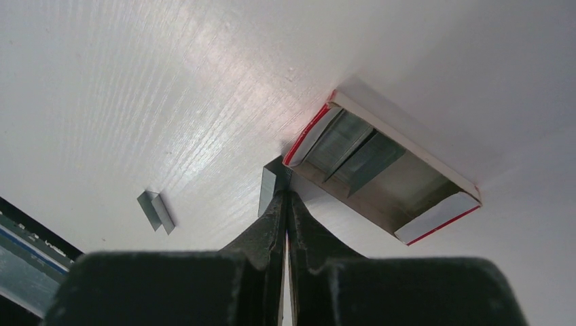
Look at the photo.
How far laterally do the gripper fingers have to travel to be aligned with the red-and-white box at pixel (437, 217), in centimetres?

right 5.9

